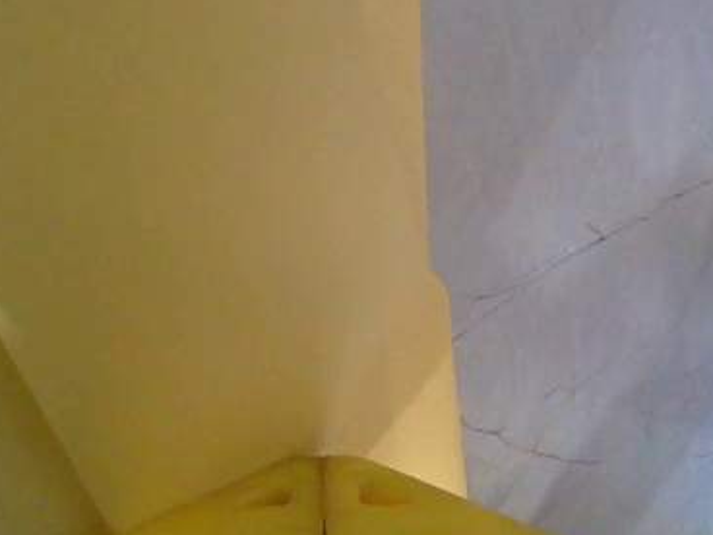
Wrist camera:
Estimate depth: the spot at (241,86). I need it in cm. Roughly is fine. 7
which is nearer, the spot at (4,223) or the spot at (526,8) spot at (4,223)
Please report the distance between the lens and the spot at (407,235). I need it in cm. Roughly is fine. 10
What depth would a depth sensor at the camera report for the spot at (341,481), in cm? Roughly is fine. 8
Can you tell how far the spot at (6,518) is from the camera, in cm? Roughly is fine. 7
